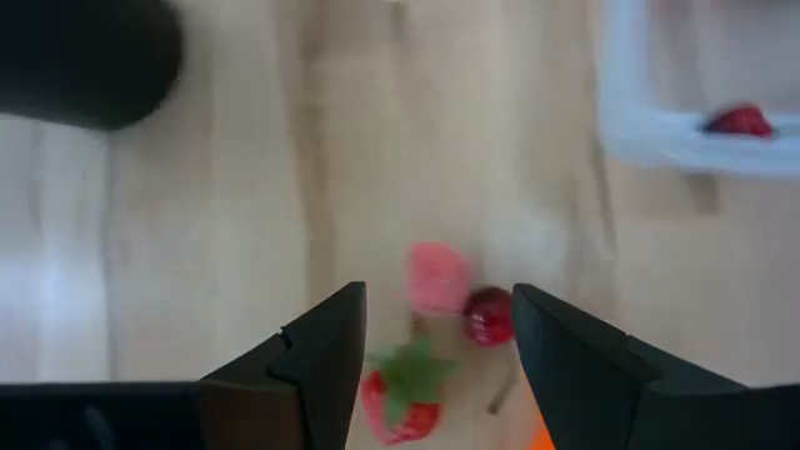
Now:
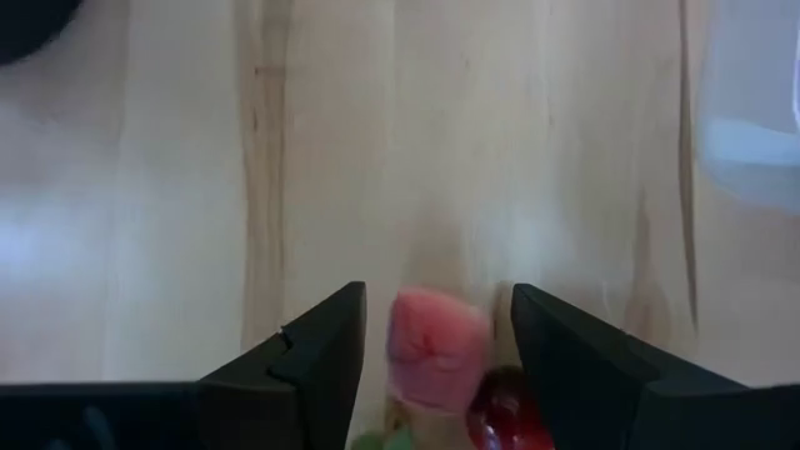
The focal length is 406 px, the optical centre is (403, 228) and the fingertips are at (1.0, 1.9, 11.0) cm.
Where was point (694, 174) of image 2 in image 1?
[605, 161]
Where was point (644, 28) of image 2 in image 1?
[564, 53]
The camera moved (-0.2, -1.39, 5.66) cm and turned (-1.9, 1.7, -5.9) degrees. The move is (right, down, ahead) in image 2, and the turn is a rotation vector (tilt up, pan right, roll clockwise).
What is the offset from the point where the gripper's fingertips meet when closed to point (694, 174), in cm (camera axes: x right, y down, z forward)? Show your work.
In image 1: (605, 161)
Lens distortion: small
Corrected for the turn = (605, 161) rotated by (1.9, -1.7, 5.9) degrees = (598, 169)
Shift in x = 598 − 694 = -96 px
Pixels from centre = 598 − 403 = 195 px
Depth = (focal length × move right − pixels from centre × move ahead) ÷ shift = (406 × (-0.2) − 195 × 5.66) ÷ (-96) = (-81.2 − 1103.7) ÷ (-96) = -1184.9 ÷ (-96) = 12.3 cm
Right of the camera = (x − centre x) × depth ÷ focal length = (694 − 403) × 12.3 ÷ 406 = 8.8 cm
Down from the camera = (y − centre y) × depth ÷ focal length = (174 − 228) × 12.3 ÷ 406 = -1.6 cm
Offset = (right, down, depth) − fingertips = (8.8, -1.6, 12.3) − (1.0, 1.9, 11.0) = (7.8, -3.5, 1.3) cm
Between the fingers? no
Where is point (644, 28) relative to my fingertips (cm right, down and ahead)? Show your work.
In image 1: (564, 53)
Lens distortion: small
Corrected for the turn = (564, 53) rotated by (1.9, -1.7, 5.9) degrees = (570, 56)
Shift in x = 570 − 644 = -74 px
Pixels from centre = 570 − 403 = 167 px
Depth = (focal length × move right − pixels from centre × move ahead) ÷ shift = (406 × (-0.2) − 167 × 5.66) ÷ (-74) = (-81.2 − 945.22) ÷ (-74) = -1026.42 ÷ (-74) = 13.9 cm
Right of the camera ≈ 8.4 cm
Down from the camera ≈ -7.0 cm
Offset = (right, down, depth) − fingertips = (8.4, -7.0, 13.9) − (1.0, 1.9, 11.0) = (7.4, -8.9, 2.9) cm
Between the fingers? no
